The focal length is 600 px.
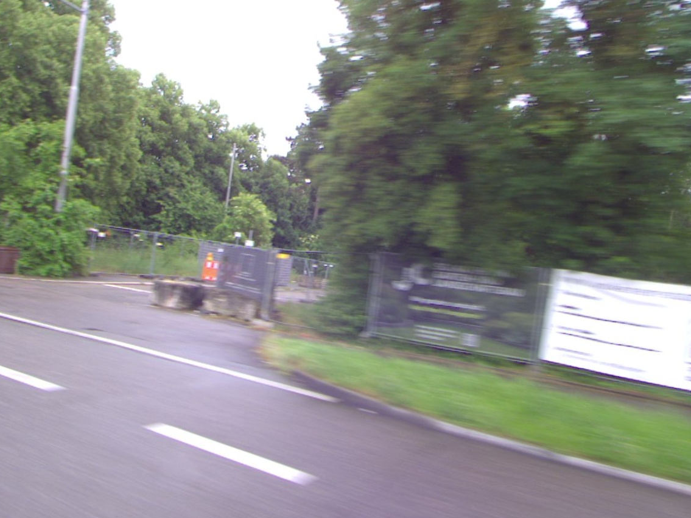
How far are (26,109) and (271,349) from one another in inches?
682

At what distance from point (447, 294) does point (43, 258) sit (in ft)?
48.0

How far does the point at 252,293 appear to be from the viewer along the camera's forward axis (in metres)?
19.8

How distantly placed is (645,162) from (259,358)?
717cm

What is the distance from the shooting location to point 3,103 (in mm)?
21236

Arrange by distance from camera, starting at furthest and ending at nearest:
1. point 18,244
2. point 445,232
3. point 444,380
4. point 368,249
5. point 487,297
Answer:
point 18,244 → point 368,249 → point 487,297 → point 445,232 → point 444,380

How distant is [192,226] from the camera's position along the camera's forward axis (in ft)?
155

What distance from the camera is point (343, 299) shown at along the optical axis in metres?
14.4

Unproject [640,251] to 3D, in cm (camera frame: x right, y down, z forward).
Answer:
(520, -12, 1117)

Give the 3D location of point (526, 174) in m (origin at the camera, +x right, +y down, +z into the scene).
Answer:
(3.30, -1.49, 11.36)

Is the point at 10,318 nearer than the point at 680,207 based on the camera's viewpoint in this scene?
Yes

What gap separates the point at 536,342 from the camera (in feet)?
39.1

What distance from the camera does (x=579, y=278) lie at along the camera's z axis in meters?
11.7

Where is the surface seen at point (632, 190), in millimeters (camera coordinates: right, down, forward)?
(4894, -1118, 10775)

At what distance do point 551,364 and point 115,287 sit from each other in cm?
1509

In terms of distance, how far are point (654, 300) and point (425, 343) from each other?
4247mm

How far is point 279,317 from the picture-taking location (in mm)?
18166

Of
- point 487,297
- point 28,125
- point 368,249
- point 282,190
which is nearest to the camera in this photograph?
point 487,297

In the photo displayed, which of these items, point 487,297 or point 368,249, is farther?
point 368,249

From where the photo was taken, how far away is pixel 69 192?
882 inches

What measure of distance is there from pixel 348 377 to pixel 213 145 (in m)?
48.6

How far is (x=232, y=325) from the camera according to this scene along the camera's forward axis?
583 inches

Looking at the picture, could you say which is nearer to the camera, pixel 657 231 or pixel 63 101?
pixel 657 231
